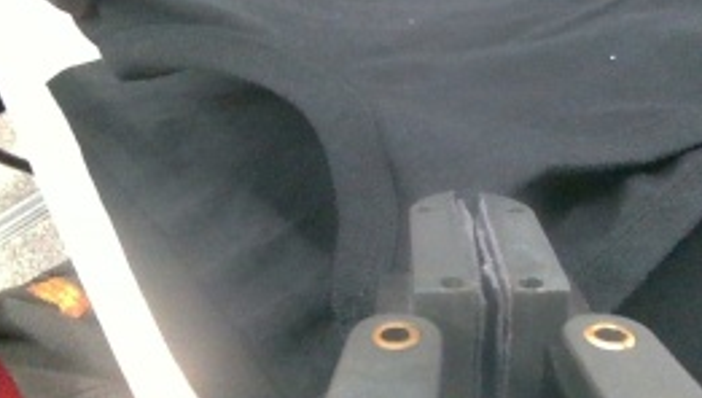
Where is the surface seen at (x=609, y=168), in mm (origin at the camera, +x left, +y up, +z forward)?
(-87, 10, 188)

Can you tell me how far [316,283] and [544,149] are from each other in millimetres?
91

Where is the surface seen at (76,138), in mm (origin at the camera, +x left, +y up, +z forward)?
(127, 28, 287)

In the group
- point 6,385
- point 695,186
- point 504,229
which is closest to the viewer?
point 504,229

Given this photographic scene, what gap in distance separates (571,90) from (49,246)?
1294 mm

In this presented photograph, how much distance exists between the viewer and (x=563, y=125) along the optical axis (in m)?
0.208

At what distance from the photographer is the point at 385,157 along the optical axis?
0.200 meters

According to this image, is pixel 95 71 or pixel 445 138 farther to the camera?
pixel 95 71

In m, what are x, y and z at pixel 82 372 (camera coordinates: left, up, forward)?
(0.143, -0.093, 0.328)

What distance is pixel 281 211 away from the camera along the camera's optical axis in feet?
0.735

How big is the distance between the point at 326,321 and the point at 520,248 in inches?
4.37

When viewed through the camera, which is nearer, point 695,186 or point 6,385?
point 695,186

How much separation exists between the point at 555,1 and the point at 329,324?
0.611 ft

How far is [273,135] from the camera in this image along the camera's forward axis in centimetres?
25.0

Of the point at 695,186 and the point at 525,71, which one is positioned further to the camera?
the point at 525,71

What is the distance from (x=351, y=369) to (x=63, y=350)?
12.59 inches

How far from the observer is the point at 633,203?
0.588ft

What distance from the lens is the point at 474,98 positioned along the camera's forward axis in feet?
0.748

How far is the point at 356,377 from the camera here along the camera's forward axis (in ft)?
0.209

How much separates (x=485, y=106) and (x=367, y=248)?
0.081 meters

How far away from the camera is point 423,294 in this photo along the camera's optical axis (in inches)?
3.09

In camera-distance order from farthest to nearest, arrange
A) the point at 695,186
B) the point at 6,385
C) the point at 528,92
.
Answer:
1. the point at 6,385
2. the point at 528,92
3. the point at 695,186

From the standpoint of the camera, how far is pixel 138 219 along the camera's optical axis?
0.241m
